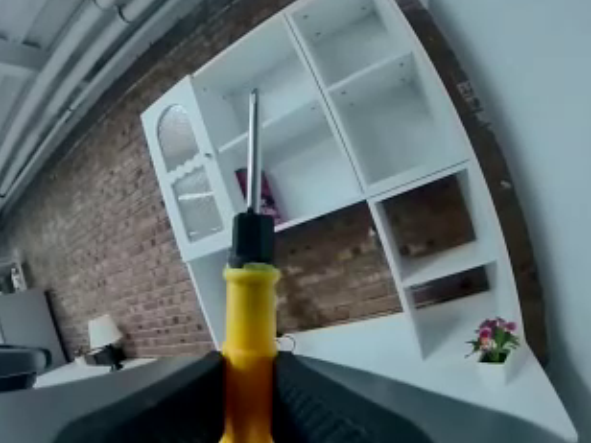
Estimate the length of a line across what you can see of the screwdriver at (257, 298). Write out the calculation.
True size ≈ 1.7 cm
Endpoints: (227, 297), (275, 299)
Size in the image = √((275 − 227)² + (299 − 297)²) = 48 px
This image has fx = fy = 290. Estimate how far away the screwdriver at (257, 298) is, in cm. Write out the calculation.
Depth = focal length × true size ÷ size in the image = 290 × 1.7 ÷ 48 = 10.3 cm
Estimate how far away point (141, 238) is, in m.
1.709
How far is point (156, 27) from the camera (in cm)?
145.9
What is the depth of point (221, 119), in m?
1.105
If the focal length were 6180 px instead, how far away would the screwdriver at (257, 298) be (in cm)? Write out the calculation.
Depth = focal length × true size ÷ size in the image = 6180 × 1.7 ÷ 48 = 218.9 cm
